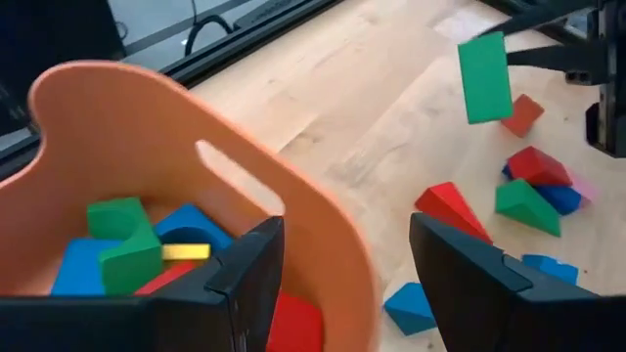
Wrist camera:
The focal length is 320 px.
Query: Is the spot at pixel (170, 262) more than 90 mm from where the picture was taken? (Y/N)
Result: Y.
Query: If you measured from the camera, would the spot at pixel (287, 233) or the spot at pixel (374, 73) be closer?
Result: Checking the spot at pixel (287, 233) against the spot at pixel (374, 73), the one with less depth is the spot at pixel (287, 233).
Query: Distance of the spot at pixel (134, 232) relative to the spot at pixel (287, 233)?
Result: The estimated distance from the spot at pixel (134, 232) to the spot at pixel (287, 233) is 94 mm.
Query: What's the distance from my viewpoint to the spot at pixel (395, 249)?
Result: The spot at pixel (395, 249) sits 258 mm from the camera.
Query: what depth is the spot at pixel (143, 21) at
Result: The spot at pixel (143, 21) is at a depth of 1634 mm.
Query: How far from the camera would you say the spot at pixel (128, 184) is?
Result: In this image, the depth of the spot at pixel (128, 184) is roughly 202 mm.
